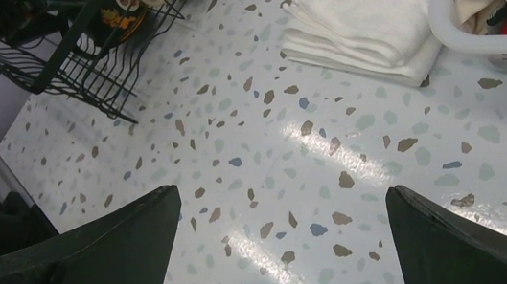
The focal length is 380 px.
The along-axis distance from the fingertips to the white towel seen at (358, 10) works out to twenty-nine centimetres.
Laterally, the white towel seen at (358, 10) lies away from the gripper tips by eight centimetres right.
